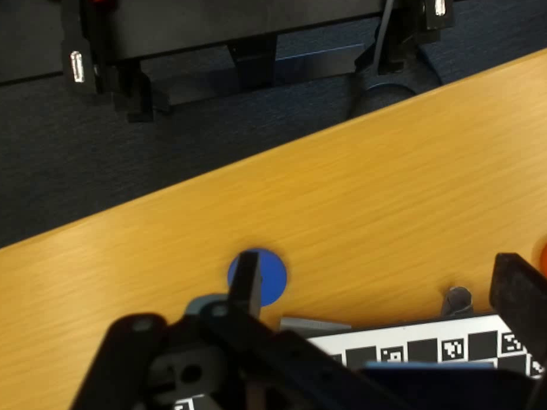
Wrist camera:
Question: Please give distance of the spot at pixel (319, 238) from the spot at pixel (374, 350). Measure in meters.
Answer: 0.08 meters

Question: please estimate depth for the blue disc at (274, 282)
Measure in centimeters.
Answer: 27 centimeters

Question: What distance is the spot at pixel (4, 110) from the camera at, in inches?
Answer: 50 inches

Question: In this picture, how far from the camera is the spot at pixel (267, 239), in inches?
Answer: 11 inches

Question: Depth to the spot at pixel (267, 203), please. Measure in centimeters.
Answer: 28 centimeters

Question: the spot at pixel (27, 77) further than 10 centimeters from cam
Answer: Yep

